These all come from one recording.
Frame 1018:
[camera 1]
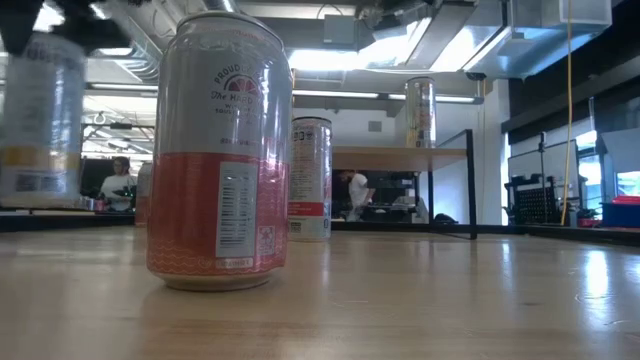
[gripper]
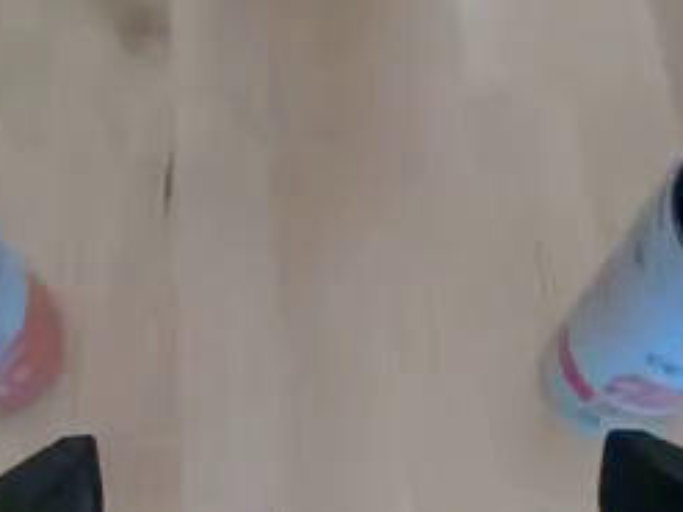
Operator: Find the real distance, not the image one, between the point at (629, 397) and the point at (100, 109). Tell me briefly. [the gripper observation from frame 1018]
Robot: Somewhere around 274 mm.
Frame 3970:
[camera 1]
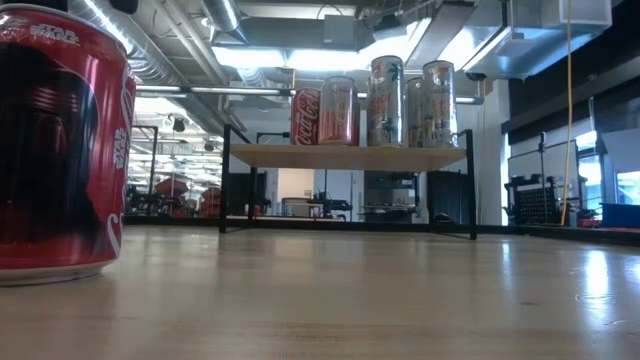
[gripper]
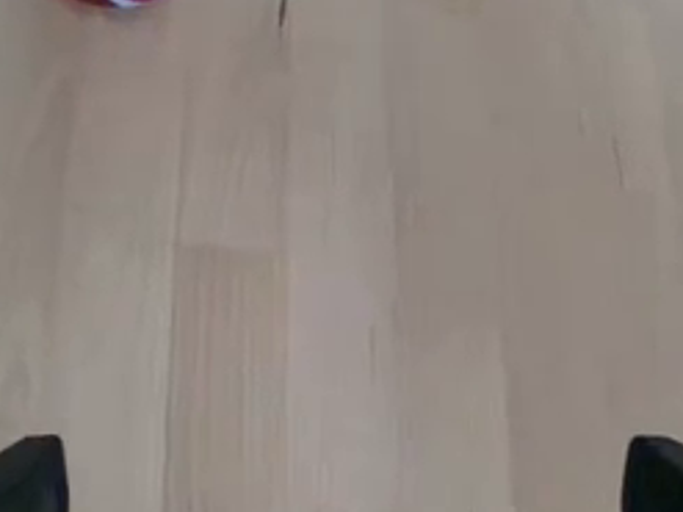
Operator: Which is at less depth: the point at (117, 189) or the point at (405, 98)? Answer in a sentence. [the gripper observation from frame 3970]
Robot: The point at (117, 189) is the nearer one.
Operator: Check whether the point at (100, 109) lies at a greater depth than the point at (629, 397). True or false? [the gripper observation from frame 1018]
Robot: true
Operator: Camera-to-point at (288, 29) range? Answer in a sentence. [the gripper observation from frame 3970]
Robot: The point at (288, 29) sits about 425 mm away.
